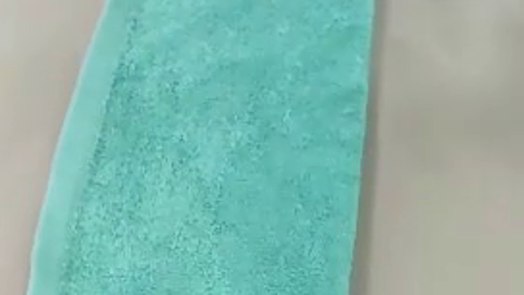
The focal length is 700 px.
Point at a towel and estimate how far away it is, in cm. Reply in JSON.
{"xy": [193, 241], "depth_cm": 38.1}
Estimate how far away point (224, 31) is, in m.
0.45
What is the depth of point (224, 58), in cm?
43.8
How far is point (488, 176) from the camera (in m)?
0.40
